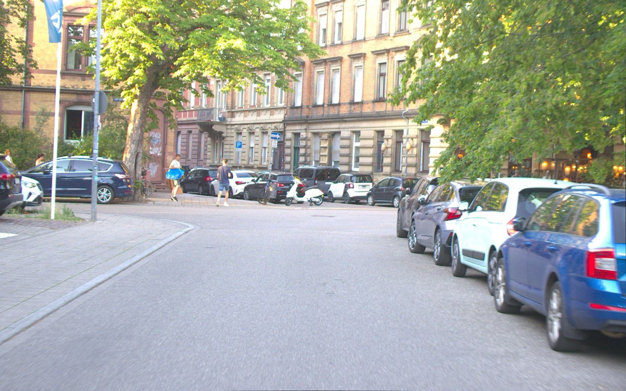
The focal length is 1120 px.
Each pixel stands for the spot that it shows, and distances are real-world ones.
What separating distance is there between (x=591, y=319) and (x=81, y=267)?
30.3 ft

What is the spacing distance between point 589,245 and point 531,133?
819cm

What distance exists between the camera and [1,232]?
2181 cm

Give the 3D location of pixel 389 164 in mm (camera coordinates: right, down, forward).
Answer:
(4283, -1492, 60876)

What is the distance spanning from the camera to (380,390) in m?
7.97

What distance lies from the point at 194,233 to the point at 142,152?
17.4 m

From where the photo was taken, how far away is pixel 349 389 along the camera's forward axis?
7964 mm

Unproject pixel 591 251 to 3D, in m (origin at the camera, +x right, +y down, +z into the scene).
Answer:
(2.37, 0.50, 9.43)

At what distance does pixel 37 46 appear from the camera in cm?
4366

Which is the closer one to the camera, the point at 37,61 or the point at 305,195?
the point at 37,61

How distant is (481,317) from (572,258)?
9.25 feet

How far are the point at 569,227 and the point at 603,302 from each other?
1.41 m

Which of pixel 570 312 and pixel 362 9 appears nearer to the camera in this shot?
pixel 570 312

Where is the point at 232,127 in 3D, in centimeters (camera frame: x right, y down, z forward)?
(-556, -457, 7970)

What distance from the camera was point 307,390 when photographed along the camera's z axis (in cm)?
795

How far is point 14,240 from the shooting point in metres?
20.3

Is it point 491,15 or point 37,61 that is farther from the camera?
point 37,61

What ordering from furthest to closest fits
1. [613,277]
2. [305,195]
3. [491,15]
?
[305,195]
[491,15]
[613,277]

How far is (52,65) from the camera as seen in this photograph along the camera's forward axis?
51.4 metres

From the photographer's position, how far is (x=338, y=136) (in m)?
65.9

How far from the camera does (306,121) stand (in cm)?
6915

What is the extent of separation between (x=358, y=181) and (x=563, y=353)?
152ft

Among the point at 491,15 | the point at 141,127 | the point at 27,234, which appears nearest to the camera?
the point at 491,15
